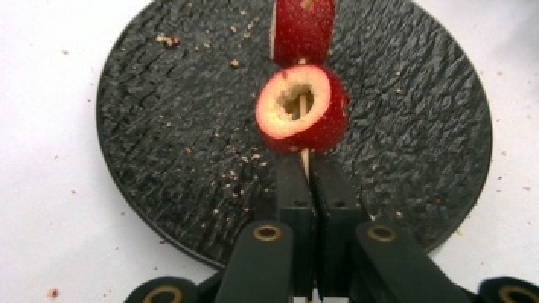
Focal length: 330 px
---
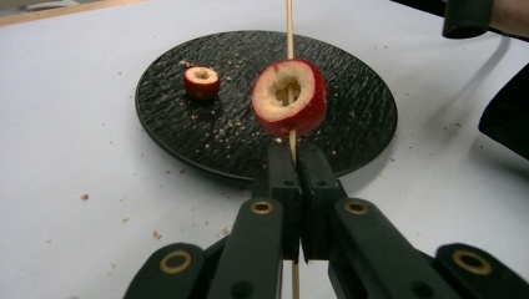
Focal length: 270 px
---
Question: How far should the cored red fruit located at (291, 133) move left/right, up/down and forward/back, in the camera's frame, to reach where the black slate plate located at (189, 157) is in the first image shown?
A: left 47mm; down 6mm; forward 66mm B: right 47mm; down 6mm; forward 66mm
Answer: A

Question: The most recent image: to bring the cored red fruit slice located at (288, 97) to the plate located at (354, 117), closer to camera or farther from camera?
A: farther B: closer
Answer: A

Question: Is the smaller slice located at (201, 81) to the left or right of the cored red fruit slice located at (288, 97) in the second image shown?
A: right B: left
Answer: B

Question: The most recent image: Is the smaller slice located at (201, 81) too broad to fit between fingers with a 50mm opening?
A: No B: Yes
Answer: A

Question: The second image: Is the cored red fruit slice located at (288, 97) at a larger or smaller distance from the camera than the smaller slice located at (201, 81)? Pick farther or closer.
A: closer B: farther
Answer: A

